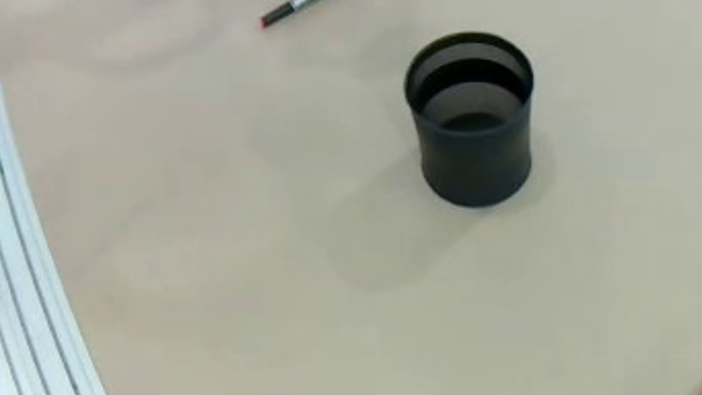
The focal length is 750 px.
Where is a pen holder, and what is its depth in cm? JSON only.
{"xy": [470, 81], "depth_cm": 50.7}
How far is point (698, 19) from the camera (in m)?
0.594
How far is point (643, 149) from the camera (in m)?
0.548
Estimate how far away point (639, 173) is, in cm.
53.9
